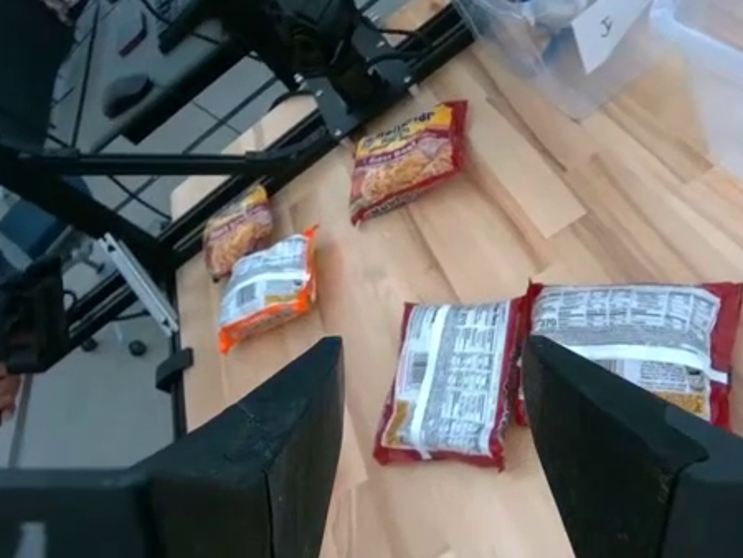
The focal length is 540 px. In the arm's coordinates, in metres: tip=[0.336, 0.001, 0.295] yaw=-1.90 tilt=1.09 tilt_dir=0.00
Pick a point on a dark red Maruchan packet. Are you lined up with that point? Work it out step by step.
Dark red Maruchan packet: pixel (608, 321)
Spot straight below the gripper: (673, 556)
Error right in the picture ≈ 0.004 m
Error up in the picture ≈ 0.143 m
Picture right, in the arm's axes = (cos(yaw), sin(yaw)) = (cos(-1.90), sin(-1.90)) = (-0.323, -0.946)
Picture up, in the arm's axes = (-sin(yaw), cos(yaw)) = (0.946, -0.323)
Move = error right * picture right + error up * picture up = 0.004 * (-0.323, -0.946) + 0.143 * (0.946, -0.323) = (0.134, -0.050) m
New position = tip + move = (0.336, 0.001) + (0.134, -0.050) = (0.470, -0.049) m
Distance to move = sqrt(0.134^2 + (-0.050)^2) = 0.143 m
Lined up (within 0.02 m)? 0.143 >= 0.02, so no
